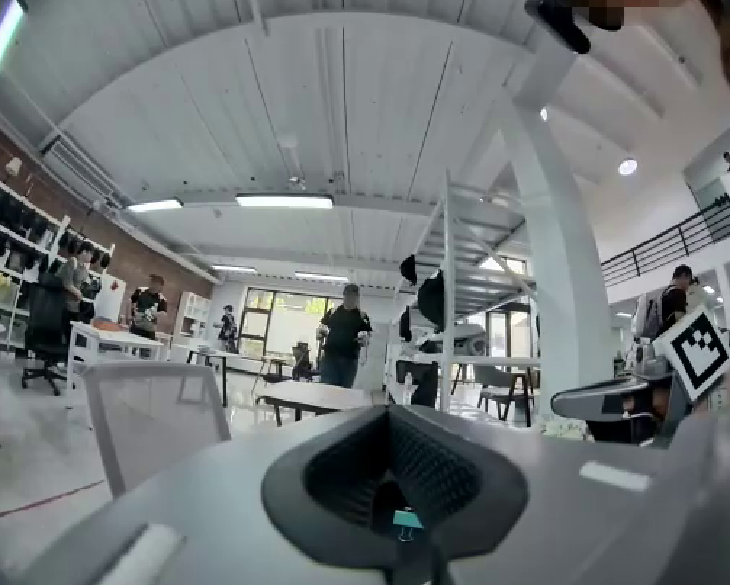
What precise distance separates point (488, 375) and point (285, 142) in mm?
2671

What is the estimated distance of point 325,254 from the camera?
4586mm

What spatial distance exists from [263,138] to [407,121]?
4.813 feet

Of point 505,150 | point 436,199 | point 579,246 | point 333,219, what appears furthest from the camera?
point 333,219

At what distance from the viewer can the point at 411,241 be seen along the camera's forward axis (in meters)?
3.718

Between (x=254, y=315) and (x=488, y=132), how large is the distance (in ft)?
17.089

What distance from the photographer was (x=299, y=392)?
62.29 inches

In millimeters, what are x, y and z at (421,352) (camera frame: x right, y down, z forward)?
(374, 399, 1393)

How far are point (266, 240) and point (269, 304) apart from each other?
1.479 m

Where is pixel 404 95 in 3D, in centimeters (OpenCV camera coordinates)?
(28.3, -162.4, 142.4)

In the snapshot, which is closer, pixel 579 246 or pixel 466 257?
pixel 579 246

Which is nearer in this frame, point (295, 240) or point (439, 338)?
point (439, 338)

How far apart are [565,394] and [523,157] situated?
141.1 cm

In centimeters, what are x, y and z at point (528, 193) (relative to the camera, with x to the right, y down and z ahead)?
(87.4, -54.7, 94.0)

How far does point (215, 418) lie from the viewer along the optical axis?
0.602m

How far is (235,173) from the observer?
2438 mm

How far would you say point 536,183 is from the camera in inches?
34.60

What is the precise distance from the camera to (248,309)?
479.5cm

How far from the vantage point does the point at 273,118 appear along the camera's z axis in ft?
5.636

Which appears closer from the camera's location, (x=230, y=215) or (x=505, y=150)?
(x=505, y=150)

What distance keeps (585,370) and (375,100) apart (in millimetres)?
2272

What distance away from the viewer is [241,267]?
4.684 m

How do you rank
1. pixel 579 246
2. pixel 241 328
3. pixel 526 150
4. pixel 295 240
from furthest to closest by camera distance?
pixel 241 328 > pixel 295 240 > pixel 526 150 > pixel 579 246
